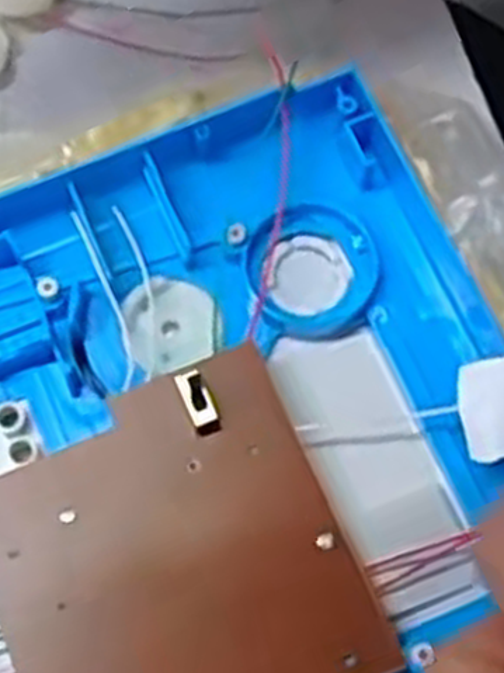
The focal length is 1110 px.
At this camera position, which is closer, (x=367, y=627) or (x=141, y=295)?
(x=367, y=627)

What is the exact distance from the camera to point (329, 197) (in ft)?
0.870

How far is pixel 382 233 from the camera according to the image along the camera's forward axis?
0.265 m

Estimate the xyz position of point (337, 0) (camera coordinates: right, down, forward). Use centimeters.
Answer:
(2.5, -9.8, 32.6)

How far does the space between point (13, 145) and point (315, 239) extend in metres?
0.094

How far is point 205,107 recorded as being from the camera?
265 millimetres

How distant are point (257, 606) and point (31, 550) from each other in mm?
49

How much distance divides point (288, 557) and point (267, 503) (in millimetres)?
12

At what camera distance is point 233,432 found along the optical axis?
24.0 centimetres

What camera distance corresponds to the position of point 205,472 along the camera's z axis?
0.238m

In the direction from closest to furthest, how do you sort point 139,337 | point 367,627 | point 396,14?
1. point 367,627
2. point 139,337
3. point 396,14

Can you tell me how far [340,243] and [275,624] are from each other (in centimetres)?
8.9

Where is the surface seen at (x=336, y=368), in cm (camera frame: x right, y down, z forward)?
(1.9, 0.7, 26.1)

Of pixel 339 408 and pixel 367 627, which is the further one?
pixel 339 408

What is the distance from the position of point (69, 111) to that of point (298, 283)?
0.090 meters

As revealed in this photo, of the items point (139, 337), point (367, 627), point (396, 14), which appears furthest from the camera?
point (396, 14)

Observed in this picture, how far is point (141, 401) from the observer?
0.241 m

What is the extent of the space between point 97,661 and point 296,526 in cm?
4.9

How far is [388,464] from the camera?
0.253 meters

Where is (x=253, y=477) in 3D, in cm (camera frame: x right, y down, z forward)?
(0.0, 3.0, 23.9)

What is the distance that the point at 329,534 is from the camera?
236 millimetres

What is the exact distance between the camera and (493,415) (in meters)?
0.237

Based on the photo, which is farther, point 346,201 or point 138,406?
point 346,201
